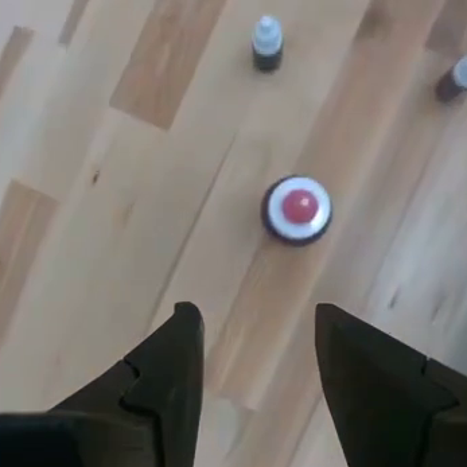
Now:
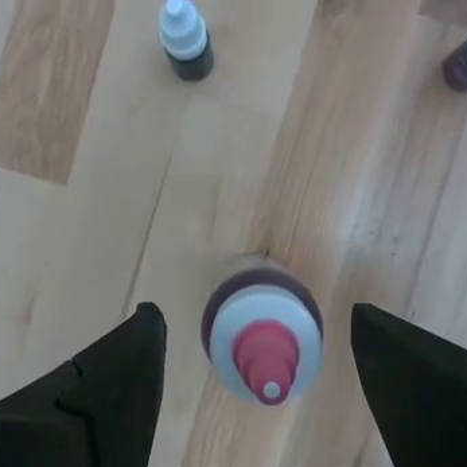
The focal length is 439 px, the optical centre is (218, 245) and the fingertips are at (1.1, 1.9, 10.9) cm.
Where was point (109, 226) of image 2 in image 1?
[192, 165]
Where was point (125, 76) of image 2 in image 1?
[220, 63]
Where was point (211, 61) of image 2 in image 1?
[280, 61]
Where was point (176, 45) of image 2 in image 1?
[262, 45]
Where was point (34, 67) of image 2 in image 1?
[158, 50]
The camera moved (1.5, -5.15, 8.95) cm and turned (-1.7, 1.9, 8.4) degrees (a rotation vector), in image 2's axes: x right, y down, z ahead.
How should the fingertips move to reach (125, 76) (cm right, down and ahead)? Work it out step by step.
In image 1: (220, 63)
Lens distortion: small
Without the rotation = (220, 63) rotated by (1.7, -1.9, -8.4) degrees = (177, 50)
Disparity in x = 177 - 125 = 52 px
Pixels from centre = 177 - 218 = -41 px
Depth = (focal length * move right - pixels from centre * move ahead) / disparity = (439 * 1.5 - (-41) * 8.95) / 52 = (658.5 - (-366.95)) / 52 = 1025.45 / 52 = 19.7 cm
Right of the camera = (x - centre x) * depth / focal length = (125 - 218) * 19.7 / 439 = -4.2 cm
Down from the camera = (y - centre y) * depth / focal length = (76 - 245) * 19.7 / 439 = -7.6 cm
From the fingertips = (right, down, depth) - fingertips = (-4.2, -7.6, 19.7) - (1.1, 1.9, 10.9) = (-5.3, -9.5, 8.8) cm
Between the fingers? no
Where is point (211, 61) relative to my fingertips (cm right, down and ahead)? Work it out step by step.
In image 1: (280, 61)
Lens distortion: small
Without the rotation = (280, 61) rotated by (1.7, -1.9, -8.4) degrees = (237, 40)
Disparity in x = 237 - 211 = 26 px
Pixels from centre = 237 - 218 = 19 px
Depth = (focal length * move right - pixels from centre * move ahead) / disparity = (439 * 1.5 - 19 * 8.95) / 26 = (658.5 - 170.05) / 26 = 488.45 / 26 = 18.8 cm
Right of the camera = (x - centre x) * depth / focal length = (211 - 218) * 18.8 / 439 = -0.3 cm
Down from the camera = (y - centre y) * depth / focal length = (61 - 245) * 18.8 / 439 = -7.9 cm
From the fingertips = (right, down, depth) - fingertips = (-0.3, -7.9, 18.8) - (1.1, 1.9, 10.9) = (-1.4, -9.8, 7.9) cm
Between the fingers? no
